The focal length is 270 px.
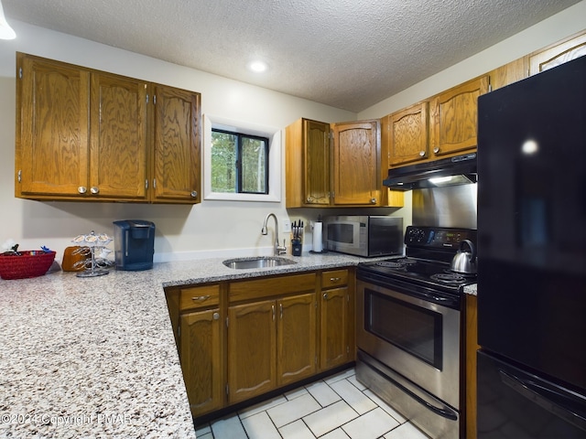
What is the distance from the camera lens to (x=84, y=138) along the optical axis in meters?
1.54

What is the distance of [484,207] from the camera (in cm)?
117

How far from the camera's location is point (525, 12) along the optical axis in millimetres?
1566

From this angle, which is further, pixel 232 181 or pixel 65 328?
pixel 232 181

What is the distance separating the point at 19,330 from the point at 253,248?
1668mm

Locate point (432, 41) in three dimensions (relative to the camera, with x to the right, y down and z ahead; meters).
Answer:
(0.96, -1.22, 1.83)

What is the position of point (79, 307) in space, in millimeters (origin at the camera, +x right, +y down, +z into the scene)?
(-811, 335, 1009)

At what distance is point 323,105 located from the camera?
112 inches

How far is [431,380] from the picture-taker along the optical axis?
1496mm

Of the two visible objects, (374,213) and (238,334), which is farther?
(374,213)

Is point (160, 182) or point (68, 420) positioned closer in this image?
point (68, 420)

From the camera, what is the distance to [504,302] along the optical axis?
3.59 ft

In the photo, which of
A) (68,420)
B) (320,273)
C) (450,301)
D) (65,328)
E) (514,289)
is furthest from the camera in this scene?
(320,273)

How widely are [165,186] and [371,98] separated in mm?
2151

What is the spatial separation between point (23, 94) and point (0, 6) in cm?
72

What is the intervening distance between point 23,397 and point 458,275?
189 centimetres

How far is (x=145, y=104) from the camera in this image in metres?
1.70

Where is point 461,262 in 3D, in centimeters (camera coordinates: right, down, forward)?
(107, 27, 169)

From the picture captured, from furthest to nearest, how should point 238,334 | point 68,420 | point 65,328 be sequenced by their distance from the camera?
point 238,334 > point 65,328 > point 68,420

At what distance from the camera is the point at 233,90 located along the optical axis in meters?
2.32

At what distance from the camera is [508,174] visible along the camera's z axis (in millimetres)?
1092

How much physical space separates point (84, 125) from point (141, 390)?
163 centimetres

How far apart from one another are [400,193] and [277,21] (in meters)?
1.70
